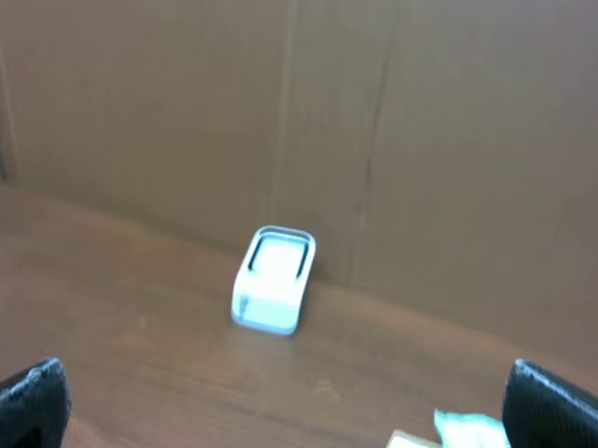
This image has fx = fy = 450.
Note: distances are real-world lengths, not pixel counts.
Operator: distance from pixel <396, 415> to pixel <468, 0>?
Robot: roughly 46.6cm
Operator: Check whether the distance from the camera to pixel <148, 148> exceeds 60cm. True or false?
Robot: true
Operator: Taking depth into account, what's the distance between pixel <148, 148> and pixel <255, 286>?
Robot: roughly 36.4cm
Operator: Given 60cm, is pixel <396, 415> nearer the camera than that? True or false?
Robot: true
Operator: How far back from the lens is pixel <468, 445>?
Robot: roughly 41.0cm
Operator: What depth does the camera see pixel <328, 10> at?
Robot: roughly 57.5cm
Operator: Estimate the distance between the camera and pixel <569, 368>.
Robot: roughly 58.0cm
